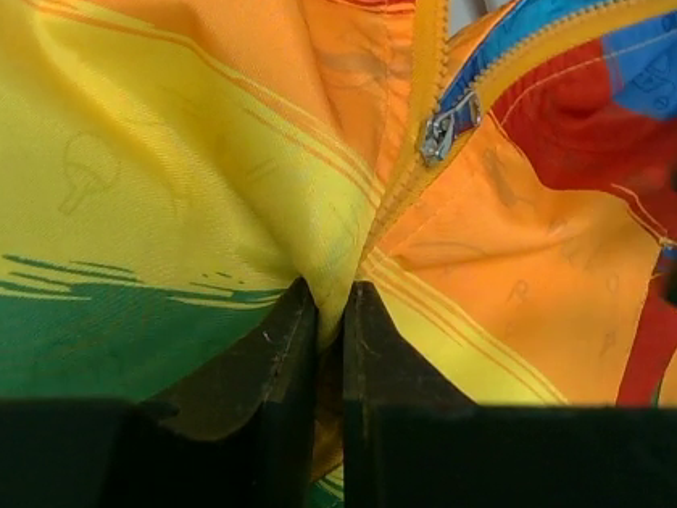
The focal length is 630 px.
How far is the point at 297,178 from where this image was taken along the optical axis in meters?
0.13

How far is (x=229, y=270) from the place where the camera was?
0.14 meters

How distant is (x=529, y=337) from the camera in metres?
0.18

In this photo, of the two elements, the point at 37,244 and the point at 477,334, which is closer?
the point at 37,244

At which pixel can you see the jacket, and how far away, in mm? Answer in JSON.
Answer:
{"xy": [136, 97], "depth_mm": 129}

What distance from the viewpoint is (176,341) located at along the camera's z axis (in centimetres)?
13.9

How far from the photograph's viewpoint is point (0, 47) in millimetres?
124

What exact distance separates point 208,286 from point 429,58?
0.07 m

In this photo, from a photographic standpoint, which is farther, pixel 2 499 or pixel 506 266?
pixel 506 266

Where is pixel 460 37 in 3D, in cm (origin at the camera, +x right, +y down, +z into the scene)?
(3.1, -5.5, 15.7)

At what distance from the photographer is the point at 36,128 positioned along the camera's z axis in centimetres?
12.9

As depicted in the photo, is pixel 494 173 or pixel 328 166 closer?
pixel 328 166

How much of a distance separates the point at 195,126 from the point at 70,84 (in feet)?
0.09

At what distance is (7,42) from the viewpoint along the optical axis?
0.12 m

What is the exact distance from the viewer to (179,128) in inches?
5.15

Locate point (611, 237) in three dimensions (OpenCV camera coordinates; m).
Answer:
(0.082, -0.005, 0.187)

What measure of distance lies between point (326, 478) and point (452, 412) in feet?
0.34

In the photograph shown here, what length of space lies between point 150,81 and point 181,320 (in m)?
0.05
